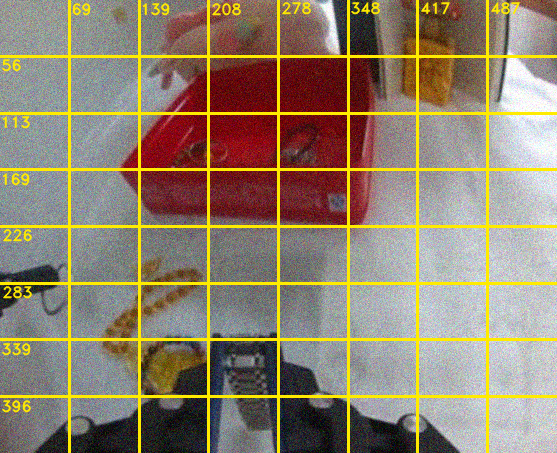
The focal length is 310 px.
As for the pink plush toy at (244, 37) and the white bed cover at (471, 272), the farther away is the pink plush toy.
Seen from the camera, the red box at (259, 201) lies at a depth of 27.4 centimeters.
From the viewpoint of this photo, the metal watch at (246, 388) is 10.4 centimeters away.
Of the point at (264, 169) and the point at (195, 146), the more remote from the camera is the point at (195, 146).
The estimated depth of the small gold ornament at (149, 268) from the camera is 28.5 centimeters.
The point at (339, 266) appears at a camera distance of 24.5 centimeters.
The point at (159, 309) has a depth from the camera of 25.5 centimeters.
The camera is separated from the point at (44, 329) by 26.8 centimeters.
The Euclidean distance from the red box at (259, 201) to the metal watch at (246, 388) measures 18.9 centimeters.
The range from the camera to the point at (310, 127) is 36.8 centimeters.
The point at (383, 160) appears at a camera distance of 31.2 centimeters.
